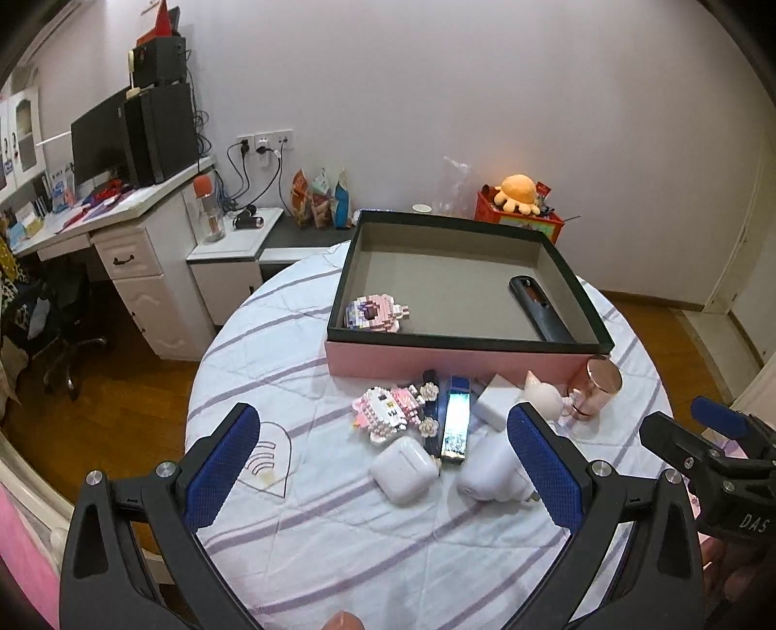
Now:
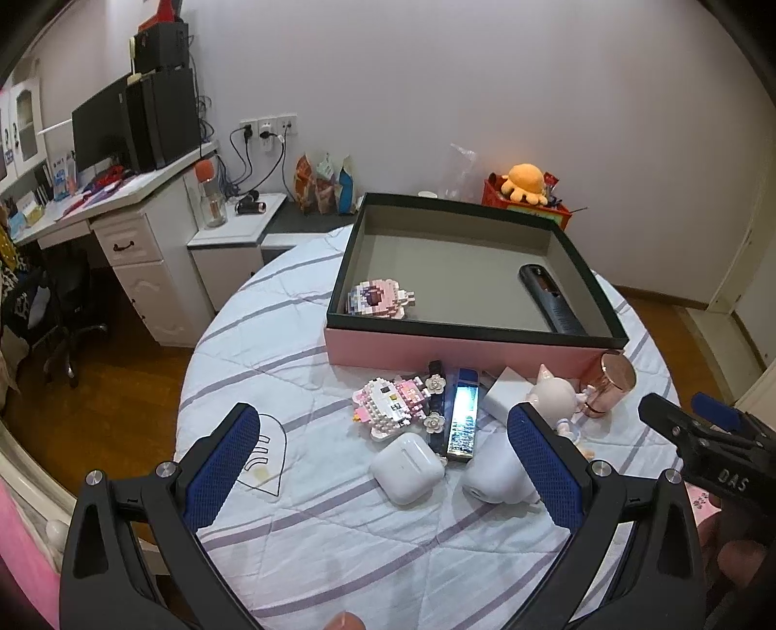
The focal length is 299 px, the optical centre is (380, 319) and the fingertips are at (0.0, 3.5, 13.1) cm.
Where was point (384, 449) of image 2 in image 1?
[383, 452]
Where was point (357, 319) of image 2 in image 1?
[355, 332]
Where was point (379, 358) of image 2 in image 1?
[376, 369]
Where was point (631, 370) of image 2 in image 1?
[617, 374]
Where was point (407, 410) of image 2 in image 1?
[403, 416]
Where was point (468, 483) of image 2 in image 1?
[461, 482]
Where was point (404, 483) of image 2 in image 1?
[402, 484]
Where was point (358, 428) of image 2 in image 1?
[358, 434]
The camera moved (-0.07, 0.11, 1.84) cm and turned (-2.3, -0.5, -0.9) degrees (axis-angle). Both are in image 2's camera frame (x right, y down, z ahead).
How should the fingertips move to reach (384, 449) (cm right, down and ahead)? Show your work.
In image 1: (383, 452)
Lens distortion: too large to triangulate
Depth: about 19.4 cm
Right of the camera: about 0.3 cm
Down from the camera: about 9.0 cm
Offset = (right, down, depth) - fingertips = (0.3, 9.0, 19.4) - (0.0, 3.5, 13.1) = (0.3, 5.5, 6.3) cm
Between the fingers? no
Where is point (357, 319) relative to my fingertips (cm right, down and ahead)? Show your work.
In image 1: (355, 332)
Lens distortion: small
Without the rotation = (355, 332) rotated by (2.3, 0.5, 0.9) degrees = (358, 320)
Shift in x = 358 - 357 = 1 px, too small to triangulate
Depth: about 22.4 cm
Right of the camera = (x - centre x) * depth / focal length = (357 - 380) * 22.4 / 299 = -1.7 cm
Down from the camera = (y - centre y) * depth / focal length = (319 - 319) * 22.4 / 299 = 0.0 cm
Offset = (right, down, depth) - fingertips = (-1.7, 0.0, 22.4) - (0.0, 3.5, 13.1) = (-1.7, -3.5, 9.3) cm
Between the fingers? no
